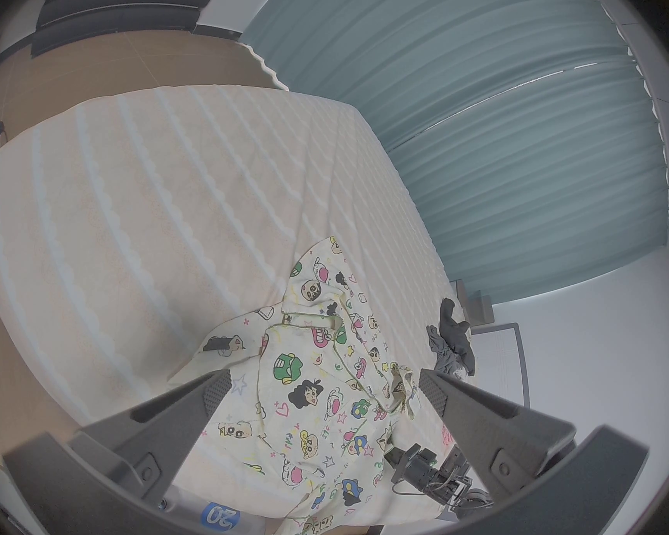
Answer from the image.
Q: What distance separates point <440, 290> from the camera? (in centimetres) No need to be exact. Leave out the unit.
A: 109
Q: What's the depth of point <268, 431> in this frame? (in centimetres) No need to be exact. Leave out the unit.
A: 22
Q: how about point <238, 296>, is it farther than 10 centimeters from the camera
True or false?
A: True
Q: From the camera's point of view, is point <332, 342> more than 19 centimeters away? True or false?
A: True
Q: Point <354, 99> further away than point <415, 364>? True or false?
A: True
Q: Can you tell how far point <451, 186> is from the camera? (in centimetres) No need to be exact. Leave out the unit.
A: 128
